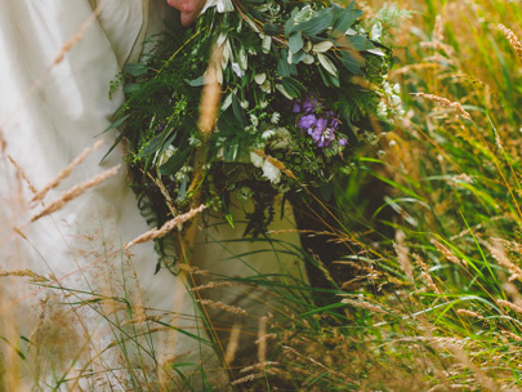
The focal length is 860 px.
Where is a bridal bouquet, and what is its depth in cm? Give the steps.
Position in the image: (258, 97)
Edges: (132, 166), (387, 25)
Apparent size = √((387 - 132)² + (166 - 25)²) = 291 px
Physical size ≈ 29.0 cm
Depth = focal length · physical size / apparent size = 860 · 29.0 / 291 = 85.7 cm
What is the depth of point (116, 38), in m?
0.91
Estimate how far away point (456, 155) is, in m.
1.18
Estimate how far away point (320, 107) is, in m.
0.85
